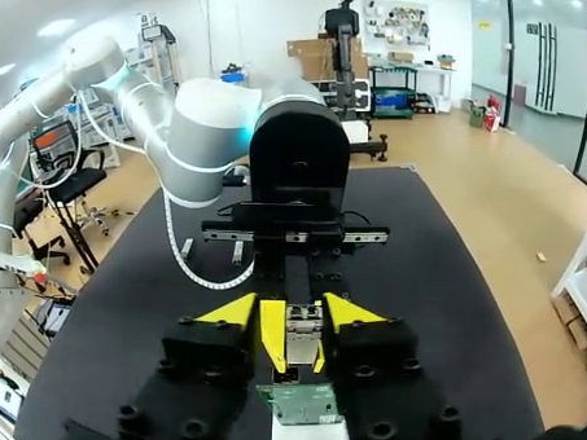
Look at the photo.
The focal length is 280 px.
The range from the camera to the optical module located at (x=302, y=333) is 11 centimeters.
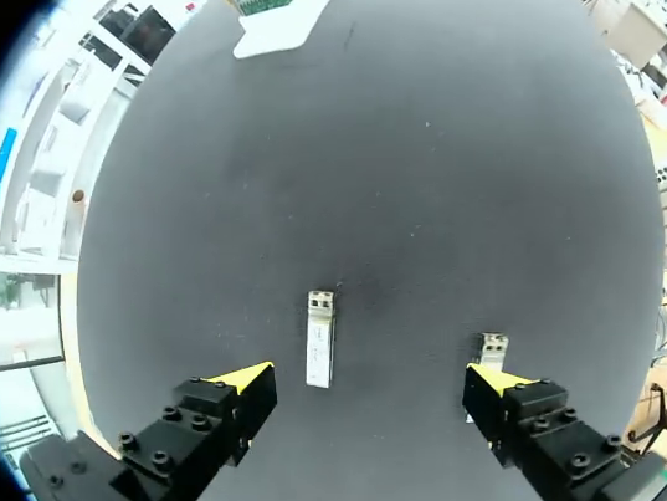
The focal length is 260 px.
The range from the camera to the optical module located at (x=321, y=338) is 14 centimeters.
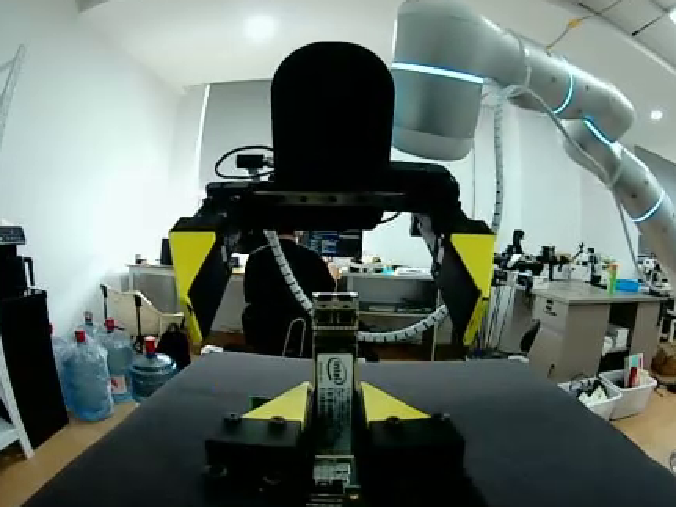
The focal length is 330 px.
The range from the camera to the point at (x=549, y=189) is 279 centimeters.
